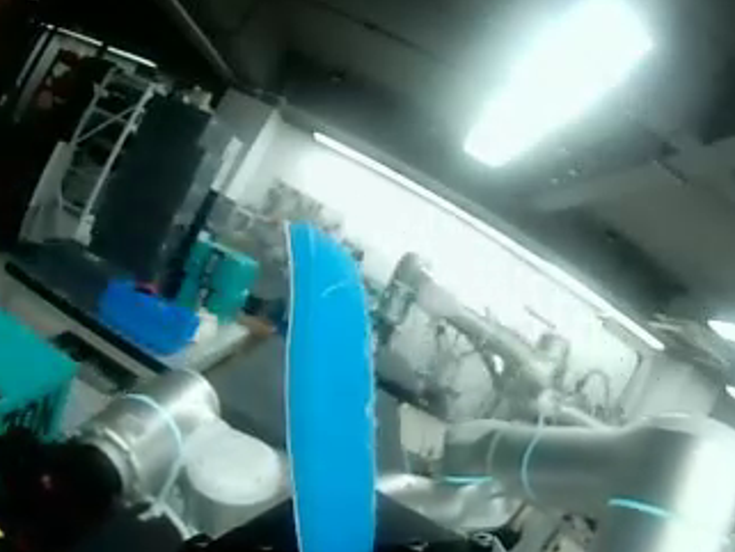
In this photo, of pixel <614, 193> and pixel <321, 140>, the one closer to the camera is pixel <614, 193>.
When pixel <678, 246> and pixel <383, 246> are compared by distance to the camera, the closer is pixel <678, 246>.
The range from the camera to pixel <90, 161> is 4.04 meters.
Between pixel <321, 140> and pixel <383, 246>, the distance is 1.57 meters.
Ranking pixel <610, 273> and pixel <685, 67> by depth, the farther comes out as pixel <610, 273>.
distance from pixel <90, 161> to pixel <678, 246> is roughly 5.93 meters
